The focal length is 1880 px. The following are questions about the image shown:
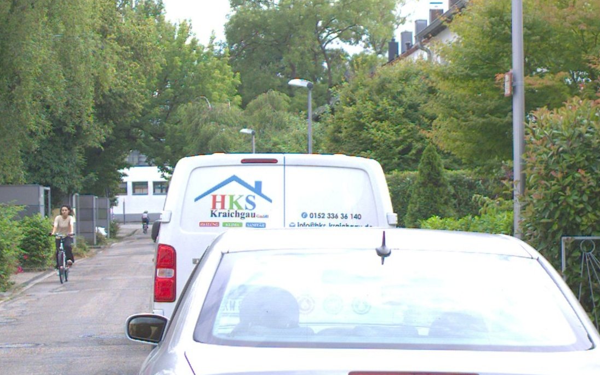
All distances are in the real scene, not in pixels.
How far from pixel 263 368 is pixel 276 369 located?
0.04 m

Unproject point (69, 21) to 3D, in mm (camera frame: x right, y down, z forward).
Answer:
(-6153, -4399, 50061)

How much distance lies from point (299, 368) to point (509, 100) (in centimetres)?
1378

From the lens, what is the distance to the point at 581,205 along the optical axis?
49.4 feet

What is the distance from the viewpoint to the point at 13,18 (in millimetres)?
49647

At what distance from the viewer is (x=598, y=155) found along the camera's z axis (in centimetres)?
1513

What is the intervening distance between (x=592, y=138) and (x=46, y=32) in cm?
3475

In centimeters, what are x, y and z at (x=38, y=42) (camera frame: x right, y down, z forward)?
(-684, -375, 4891)

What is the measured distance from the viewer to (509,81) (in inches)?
758

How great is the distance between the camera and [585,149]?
50.1 feet

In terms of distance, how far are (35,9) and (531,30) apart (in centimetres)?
3354

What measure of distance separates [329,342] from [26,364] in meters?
13.4

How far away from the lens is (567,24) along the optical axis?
18591 millimetres

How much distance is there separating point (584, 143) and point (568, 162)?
0.65 feet

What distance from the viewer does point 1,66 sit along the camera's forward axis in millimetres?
50497

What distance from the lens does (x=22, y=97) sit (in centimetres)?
4994

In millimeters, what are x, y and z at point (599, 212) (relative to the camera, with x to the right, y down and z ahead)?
(2397, 201, 15106)

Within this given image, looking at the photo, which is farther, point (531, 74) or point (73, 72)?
point (73, 72)

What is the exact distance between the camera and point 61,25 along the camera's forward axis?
1968 inches
